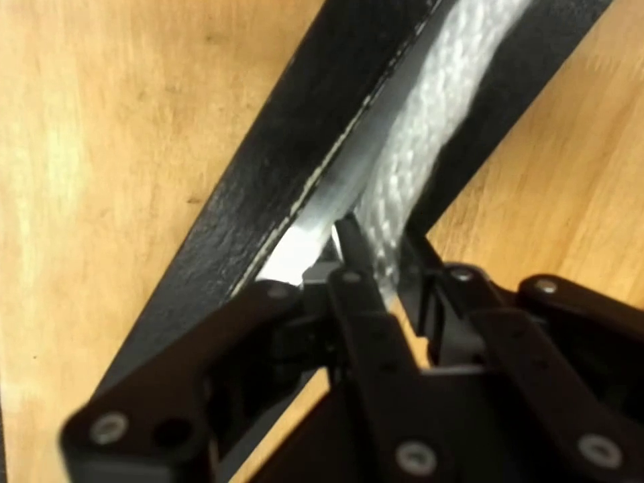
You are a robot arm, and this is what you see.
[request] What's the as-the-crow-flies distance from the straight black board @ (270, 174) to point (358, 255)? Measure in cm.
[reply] That's roughly 5.8 centimetres.
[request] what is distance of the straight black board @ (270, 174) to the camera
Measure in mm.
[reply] 183 millimetres.
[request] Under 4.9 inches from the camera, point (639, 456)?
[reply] yes
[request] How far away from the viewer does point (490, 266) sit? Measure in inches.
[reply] It's roughly 8.8 inches from the lens.
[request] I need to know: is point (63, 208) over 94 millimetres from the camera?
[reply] yes
